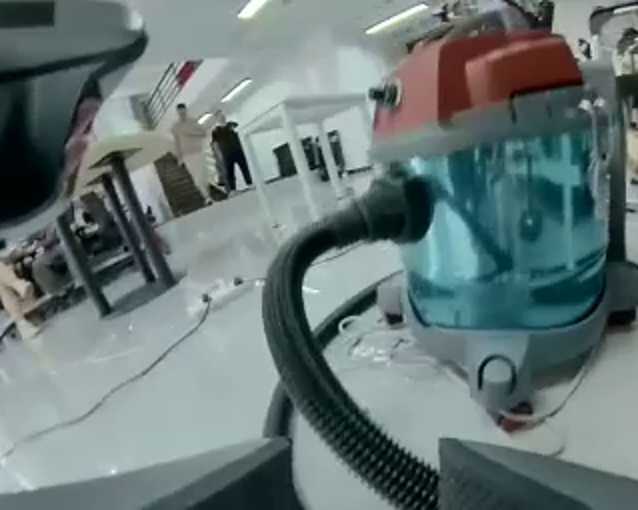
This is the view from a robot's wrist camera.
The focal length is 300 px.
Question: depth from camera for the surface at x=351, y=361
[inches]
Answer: About 20.4 in.

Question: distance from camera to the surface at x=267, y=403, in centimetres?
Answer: About 48.7 cm.

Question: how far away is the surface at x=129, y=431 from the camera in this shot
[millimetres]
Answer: About 519 mm.

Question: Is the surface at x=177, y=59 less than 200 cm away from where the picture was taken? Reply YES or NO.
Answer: NO.

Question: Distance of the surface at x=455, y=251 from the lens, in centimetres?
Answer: About 31.7 cm.

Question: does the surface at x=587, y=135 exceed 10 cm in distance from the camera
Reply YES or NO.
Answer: YES.

